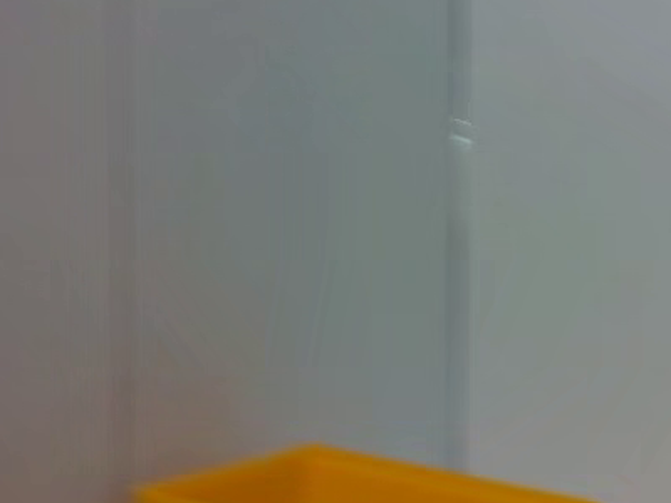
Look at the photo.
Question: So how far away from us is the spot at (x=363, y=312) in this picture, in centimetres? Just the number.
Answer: 73.4

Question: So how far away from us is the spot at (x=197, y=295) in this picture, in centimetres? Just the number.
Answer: 57.5

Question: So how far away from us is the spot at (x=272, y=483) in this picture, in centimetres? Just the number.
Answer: 57.3

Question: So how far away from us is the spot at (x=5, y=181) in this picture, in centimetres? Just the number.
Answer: 46.2

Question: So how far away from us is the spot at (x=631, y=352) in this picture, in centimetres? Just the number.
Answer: 80.5

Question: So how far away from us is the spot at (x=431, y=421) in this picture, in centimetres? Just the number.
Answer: 83.4

